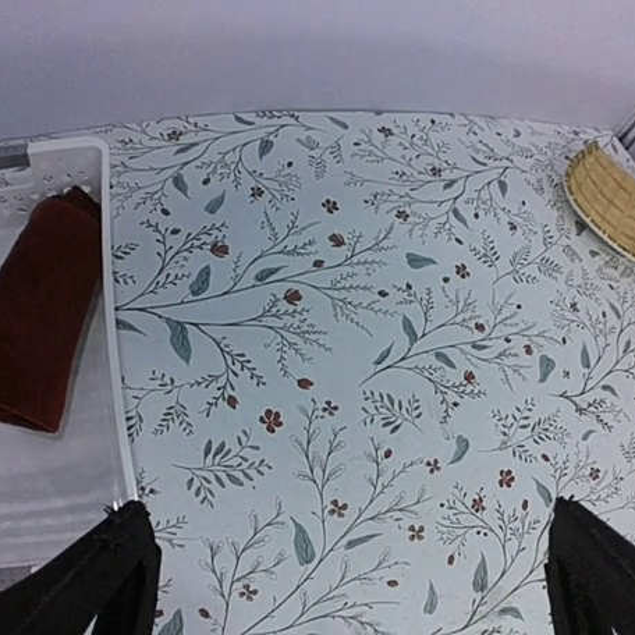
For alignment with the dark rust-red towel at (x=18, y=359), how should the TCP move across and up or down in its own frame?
Move 20.9 centimetres to the left and 5.6 centimetres down.
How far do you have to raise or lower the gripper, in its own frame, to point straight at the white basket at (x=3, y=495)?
The up/down offset of the white basket at (x=3, y=495) from the tool axis, in the gripper's frame, is 14.1 centimetres down.
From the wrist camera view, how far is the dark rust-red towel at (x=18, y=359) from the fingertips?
That's about 25.8 centimetres.
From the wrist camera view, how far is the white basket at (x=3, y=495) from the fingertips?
That's about 29.2 centimetres.
